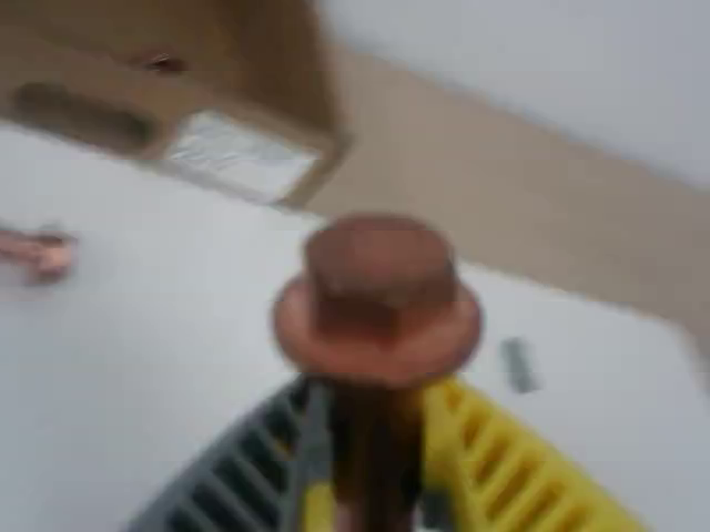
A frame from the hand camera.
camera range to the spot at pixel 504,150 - 31 centimetres
